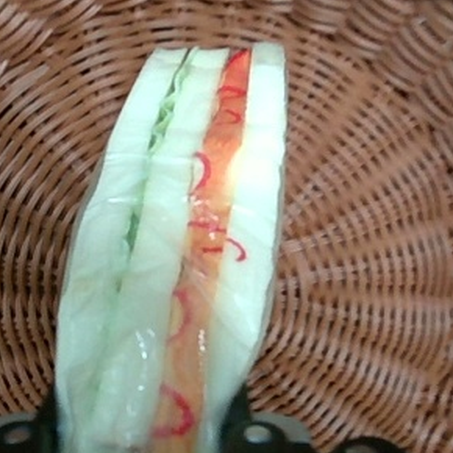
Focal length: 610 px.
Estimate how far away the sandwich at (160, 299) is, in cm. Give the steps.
Physical span ≈ 4.8 cm
Edges: (63, 287), (267, 314)
Span in the image = √((267 − 63)² + (314 − 287)²) = 206 px
Depth = focal length × physical span ÷ span in the image = 610 × 4.8 ÷ 206 = 14.2 cm
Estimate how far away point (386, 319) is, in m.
0.242
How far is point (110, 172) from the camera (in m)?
0.155
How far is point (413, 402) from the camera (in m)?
0.248
